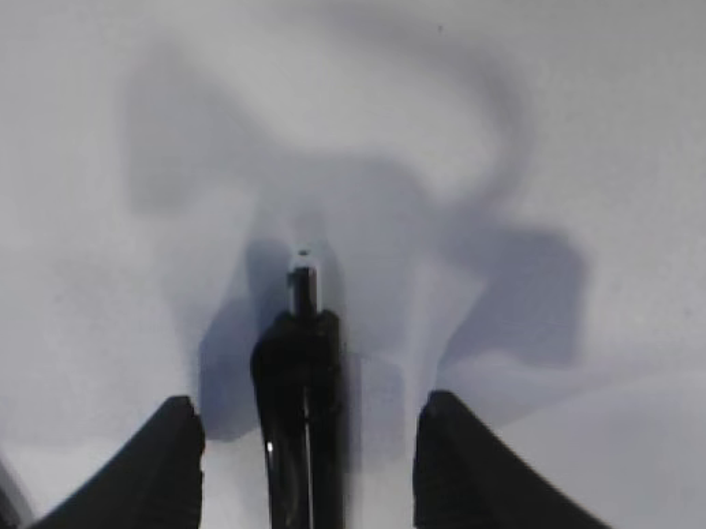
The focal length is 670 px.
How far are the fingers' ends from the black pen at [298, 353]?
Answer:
0.013 m.
